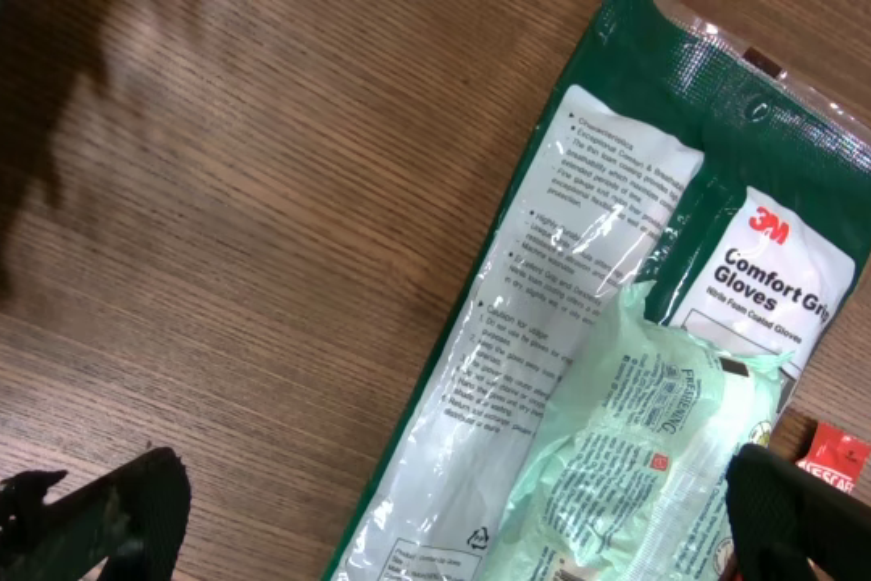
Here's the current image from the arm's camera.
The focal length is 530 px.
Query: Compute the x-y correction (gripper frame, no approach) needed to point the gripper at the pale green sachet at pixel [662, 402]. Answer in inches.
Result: You'd move 2.3 inches to the right and 0.8 inches down.
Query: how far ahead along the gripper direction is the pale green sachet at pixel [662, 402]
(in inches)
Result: 1.9 inches along the approach axis.
